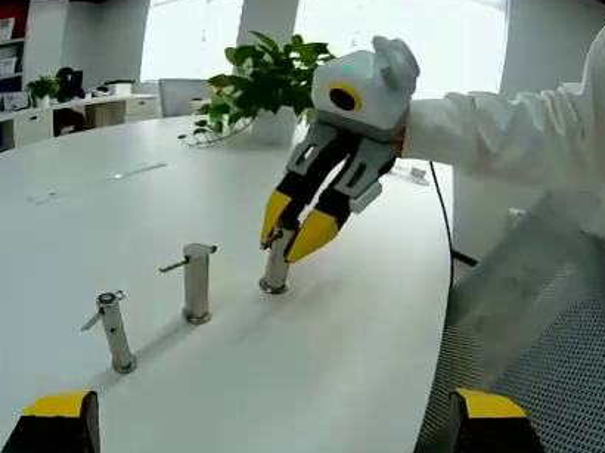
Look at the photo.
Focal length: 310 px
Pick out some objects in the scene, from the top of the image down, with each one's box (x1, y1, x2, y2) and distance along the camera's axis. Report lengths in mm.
- green potted plant: [193, 31, 333, 145]; 796 mm
- green potted plant: [27, 75, 59, 108]; 2123 mm
- gray office chair: [158, 78, 211, 118]; 1529 mm

